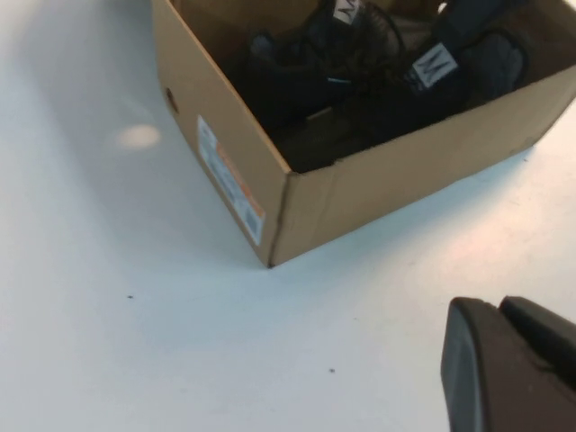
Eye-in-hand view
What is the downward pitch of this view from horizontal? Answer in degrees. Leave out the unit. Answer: 55
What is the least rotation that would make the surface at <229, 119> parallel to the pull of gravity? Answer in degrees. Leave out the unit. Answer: 2
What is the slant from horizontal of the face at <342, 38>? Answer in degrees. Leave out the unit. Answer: 72
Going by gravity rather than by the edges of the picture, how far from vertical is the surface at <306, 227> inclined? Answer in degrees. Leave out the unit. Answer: 3
